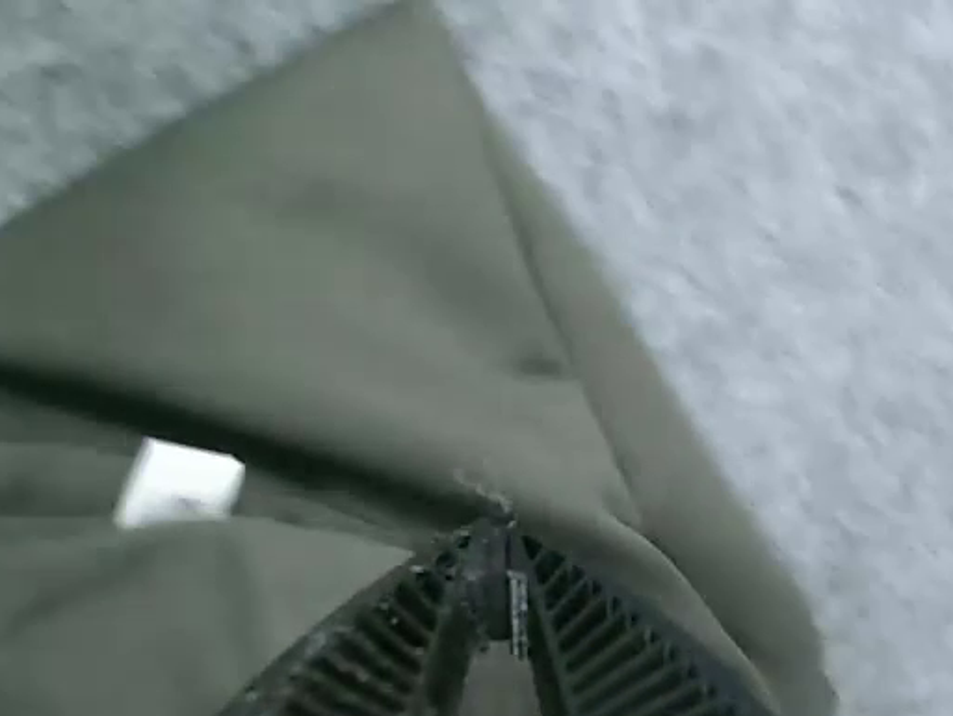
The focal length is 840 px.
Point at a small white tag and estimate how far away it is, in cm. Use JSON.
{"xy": [179, 484], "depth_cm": 15.3}
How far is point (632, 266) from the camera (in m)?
0.187
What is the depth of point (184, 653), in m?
0.157
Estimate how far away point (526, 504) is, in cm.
15.8
